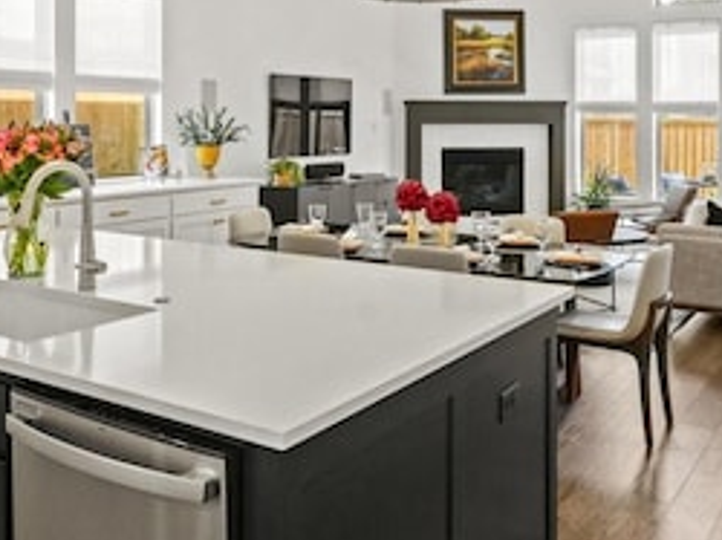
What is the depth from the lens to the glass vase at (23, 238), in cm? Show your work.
Edge pixels: (37, 199), (39, 276)
Physical span across the view: about 22.0 cm
Span in the image = sqrt((39 - 37)^2 + (276 - 199)^2) = 77 px
Focal length: about 890 px
Depth = focal length * physical span / span in the image = 890 * 22.0 / 77 = 254.3 cm
